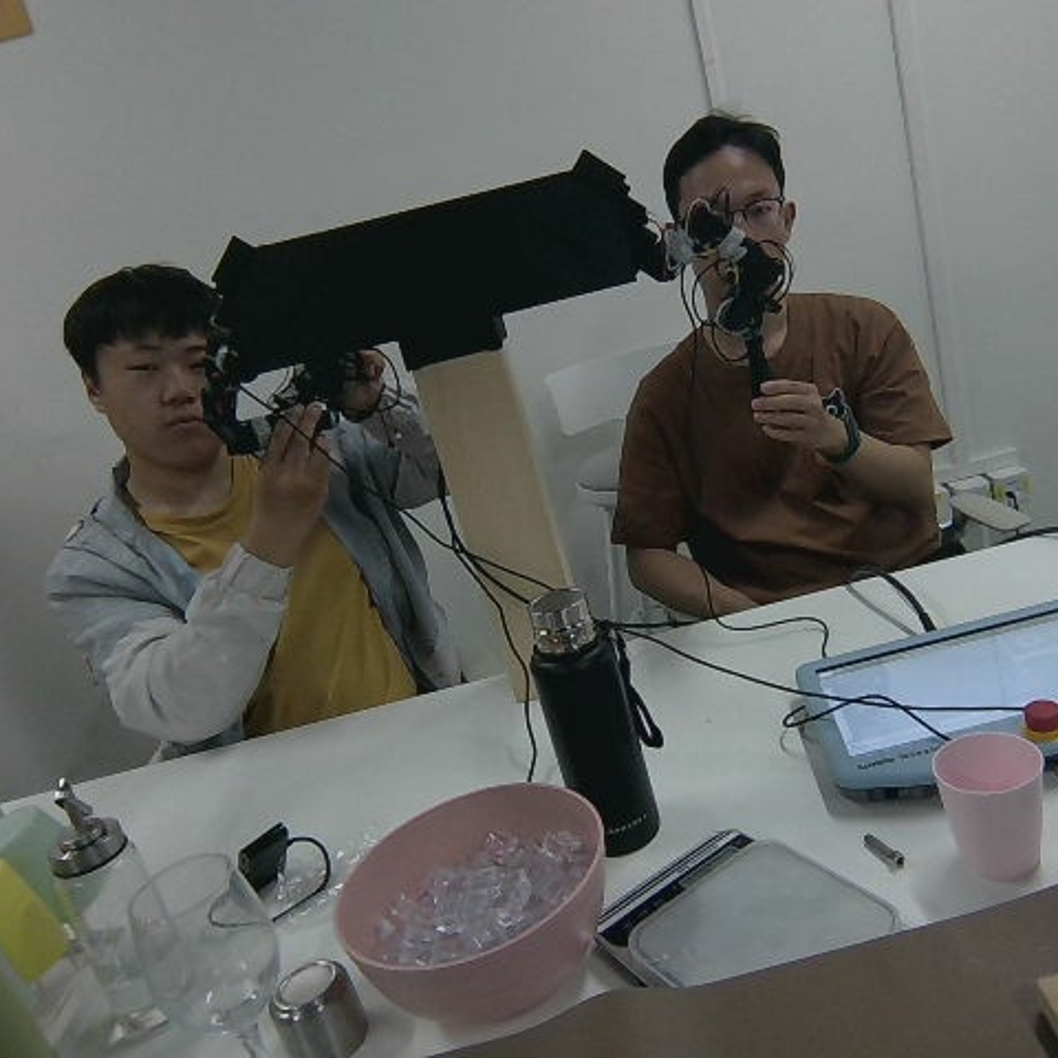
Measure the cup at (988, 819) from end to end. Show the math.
True size ≈ 10.3 cm
Opposite edges: (988, 732), (988, 878)
Apparent size = 878 - 732 = 146 px
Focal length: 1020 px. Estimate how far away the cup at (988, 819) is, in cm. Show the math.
Depth = focal length * true size / apparent size = 1020 * 10.3 / 146 = 72.0 cm
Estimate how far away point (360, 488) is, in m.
1.471
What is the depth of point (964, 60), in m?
2.270
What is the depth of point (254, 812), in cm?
107.4
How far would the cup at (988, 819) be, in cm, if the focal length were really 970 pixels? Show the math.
Depth = focal length * true size / apparent size = 970 * 10.3 / 146 = 68.4 cm
